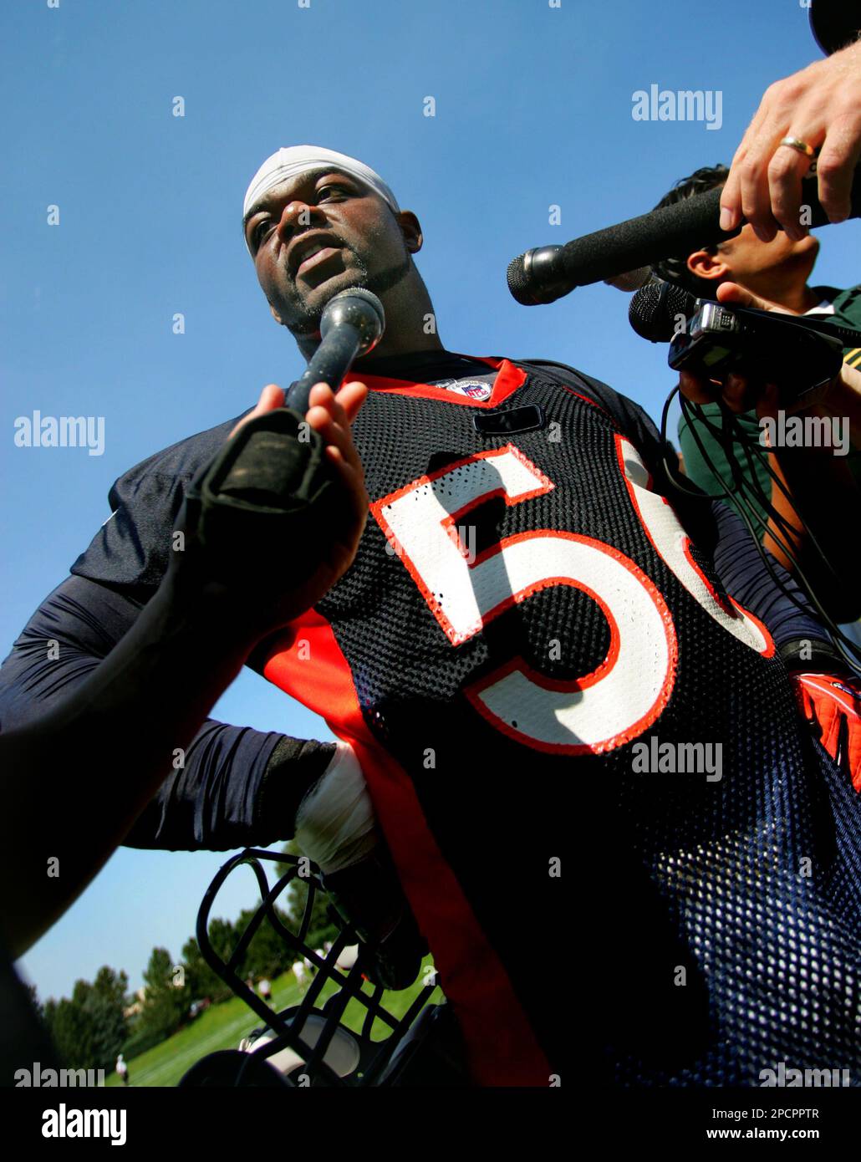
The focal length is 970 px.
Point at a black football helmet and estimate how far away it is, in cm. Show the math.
Pixel: (323, 1009)
Endpoints: (197, 914), (467, 1085)
Span in pixels = √((467 - 197)² + (1085 - 914)²) = 320 px
True span ≈ 27.8 cm
Depth = focal length × true span / span in pixels = 970 × 27.8 / 320 = 84.3 cm
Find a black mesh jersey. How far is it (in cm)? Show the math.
Pixel: (541, 736)
Endpoints: (232, 422), (860, 1072)
Span in pixels = √((860 - 232)² + (1072 - 422)²) = 904 px
True span ≈ 71.1 cm
Depth = focal length × true span / span in pixels = 970 × 71.1 / 904 = 76.3 cm
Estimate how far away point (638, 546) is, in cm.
82.7
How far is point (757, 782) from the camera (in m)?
0.74
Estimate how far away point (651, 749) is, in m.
0.74
